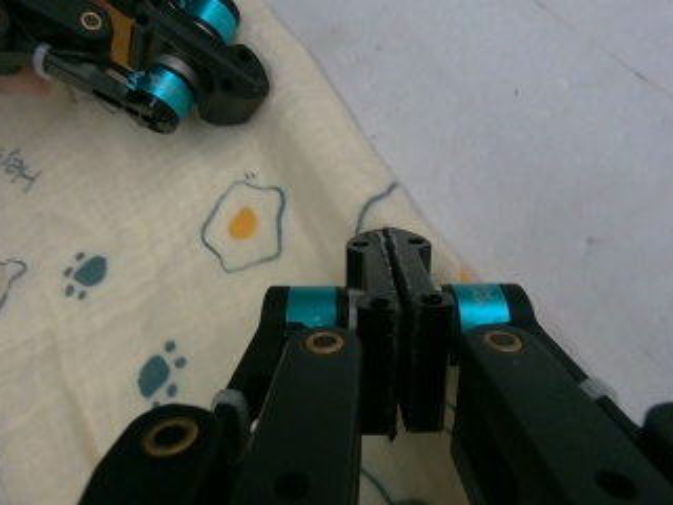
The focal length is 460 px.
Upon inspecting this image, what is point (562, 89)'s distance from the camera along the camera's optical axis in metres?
0.127

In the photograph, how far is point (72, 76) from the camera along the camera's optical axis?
124 mm

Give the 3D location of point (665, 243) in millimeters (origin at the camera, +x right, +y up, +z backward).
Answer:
(75, 2, -104)

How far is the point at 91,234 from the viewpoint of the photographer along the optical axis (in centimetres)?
15.3

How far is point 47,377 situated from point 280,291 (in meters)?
0.098

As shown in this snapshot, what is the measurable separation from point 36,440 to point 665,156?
0.185 m

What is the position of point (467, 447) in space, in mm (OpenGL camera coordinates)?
(21, -30, -71)

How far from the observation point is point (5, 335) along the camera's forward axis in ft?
0.489

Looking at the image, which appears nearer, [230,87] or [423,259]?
[423,259]

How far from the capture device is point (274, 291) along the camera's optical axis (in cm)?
8.6

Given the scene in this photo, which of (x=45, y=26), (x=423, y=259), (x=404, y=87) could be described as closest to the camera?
(x=423, y=259)

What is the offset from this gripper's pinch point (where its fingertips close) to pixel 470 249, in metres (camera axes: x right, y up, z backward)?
(0.025, 0.007, -0.004)

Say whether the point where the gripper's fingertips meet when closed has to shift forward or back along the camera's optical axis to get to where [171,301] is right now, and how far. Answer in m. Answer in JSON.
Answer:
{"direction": "forward", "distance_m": 0.023}

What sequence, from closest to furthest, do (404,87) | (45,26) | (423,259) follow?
(423,259)
(45,26)
(404,87)

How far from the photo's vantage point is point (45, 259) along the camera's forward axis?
155 millimetres

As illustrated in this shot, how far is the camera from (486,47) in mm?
139

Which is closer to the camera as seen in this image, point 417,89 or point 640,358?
point 640,358

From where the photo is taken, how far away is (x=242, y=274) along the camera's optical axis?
0.132 metres

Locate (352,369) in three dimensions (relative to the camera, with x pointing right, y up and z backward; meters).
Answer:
(0.002, -0.016, -0.063)

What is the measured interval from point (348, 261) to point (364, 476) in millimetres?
43

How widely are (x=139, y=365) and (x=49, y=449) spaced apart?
0.113ft

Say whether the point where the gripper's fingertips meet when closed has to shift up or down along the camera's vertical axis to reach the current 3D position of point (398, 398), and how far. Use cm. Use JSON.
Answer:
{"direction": "down", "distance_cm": 2.0}

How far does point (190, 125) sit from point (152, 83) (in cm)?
3.1

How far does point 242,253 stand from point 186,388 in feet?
0.132

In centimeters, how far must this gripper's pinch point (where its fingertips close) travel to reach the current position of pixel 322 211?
2.9

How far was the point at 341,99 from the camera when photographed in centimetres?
14.8

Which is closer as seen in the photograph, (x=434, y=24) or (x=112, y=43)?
(x=112, y=43)
